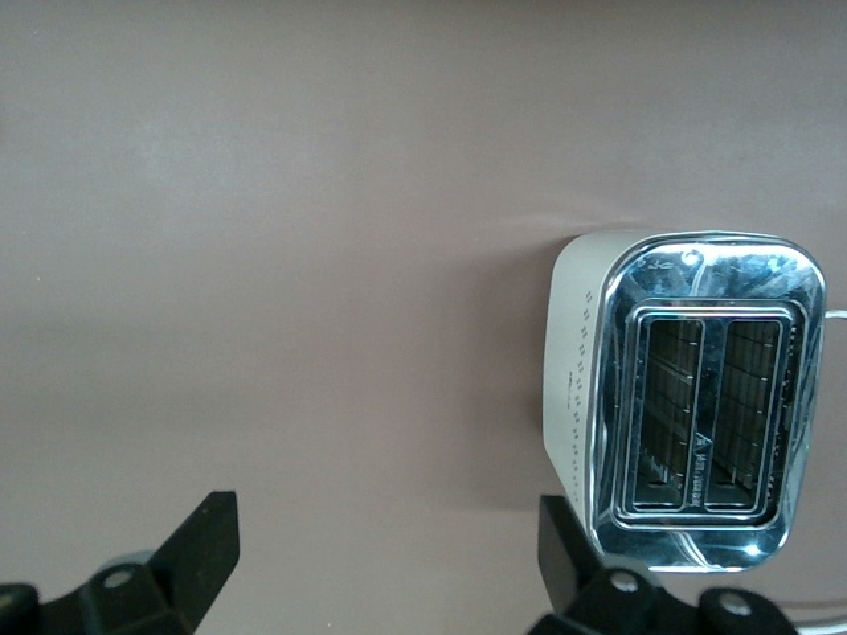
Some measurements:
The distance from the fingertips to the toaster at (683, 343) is 0.272 m.
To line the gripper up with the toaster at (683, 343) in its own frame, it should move 0.191 m to the right and 0.021 m up.
